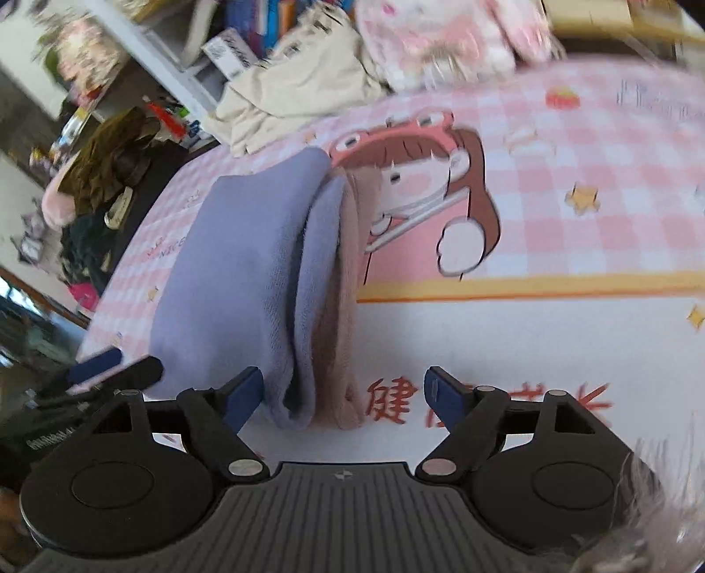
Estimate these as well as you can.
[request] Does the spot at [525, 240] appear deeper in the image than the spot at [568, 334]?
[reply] Yes
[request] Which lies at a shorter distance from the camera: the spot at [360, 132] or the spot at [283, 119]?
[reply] It looks like the spot at [360, 132] is nearer.
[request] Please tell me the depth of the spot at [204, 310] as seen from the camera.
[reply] Roughly 189 millimetres.
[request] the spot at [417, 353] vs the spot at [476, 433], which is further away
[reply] The spot at [417, 353], by depth.
